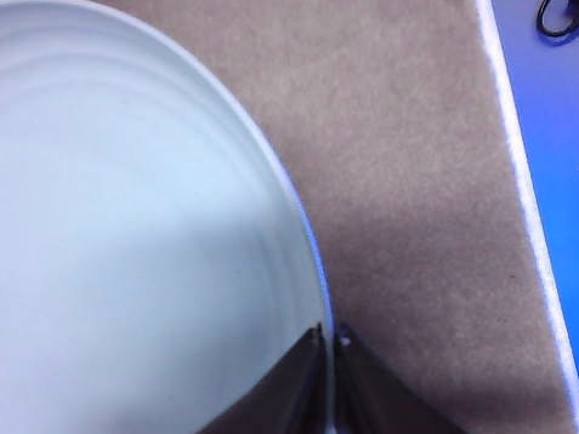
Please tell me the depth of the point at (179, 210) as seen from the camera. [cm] 17 cm
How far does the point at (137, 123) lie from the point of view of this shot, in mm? 172 mm
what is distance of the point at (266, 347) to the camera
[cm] 16 cm
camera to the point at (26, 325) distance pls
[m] 0.18 m
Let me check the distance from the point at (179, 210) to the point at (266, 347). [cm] 5 cm
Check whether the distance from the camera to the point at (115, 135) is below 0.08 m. no
